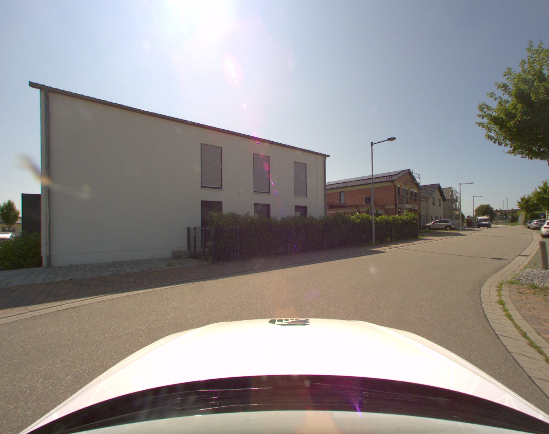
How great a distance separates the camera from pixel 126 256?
33.0 feet

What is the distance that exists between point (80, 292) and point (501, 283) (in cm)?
985

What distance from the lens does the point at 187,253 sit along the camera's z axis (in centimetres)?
1073

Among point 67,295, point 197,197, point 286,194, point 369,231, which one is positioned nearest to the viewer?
point 67,295

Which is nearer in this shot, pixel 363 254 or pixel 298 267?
pixel 298 267

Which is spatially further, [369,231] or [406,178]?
[406,178]

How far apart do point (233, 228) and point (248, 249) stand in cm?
106

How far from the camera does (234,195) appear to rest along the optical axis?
42.2 feet

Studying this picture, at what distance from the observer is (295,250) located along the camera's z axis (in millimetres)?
11739

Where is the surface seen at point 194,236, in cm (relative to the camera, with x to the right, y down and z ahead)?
(-344, 84, 1097)

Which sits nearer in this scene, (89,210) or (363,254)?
(89,210)

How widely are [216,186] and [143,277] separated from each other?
634cm

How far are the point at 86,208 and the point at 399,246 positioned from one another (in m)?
15.3

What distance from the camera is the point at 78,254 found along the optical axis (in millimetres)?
9210

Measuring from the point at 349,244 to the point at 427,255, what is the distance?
4.66 meters

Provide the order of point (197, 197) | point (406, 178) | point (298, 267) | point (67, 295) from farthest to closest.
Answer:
point (406, 178) → point (197, 197) → point (298, 267) → point (67, 295)

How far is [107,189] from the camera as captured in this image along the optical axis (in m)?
9.79

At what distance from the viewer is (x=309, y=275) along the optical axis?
7189 millimetres

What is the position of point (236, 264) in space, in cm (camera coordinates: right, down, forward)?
(-131, 166, 882)

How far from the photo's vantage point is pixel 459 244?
15129 mm

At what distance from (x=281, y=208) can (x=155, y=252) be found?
6.94 m

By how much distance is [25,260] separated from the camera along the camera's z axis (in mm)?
8888

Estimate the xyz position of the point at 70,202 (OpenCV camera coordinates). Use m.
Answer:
(-7.18, -0.50, 9.14)
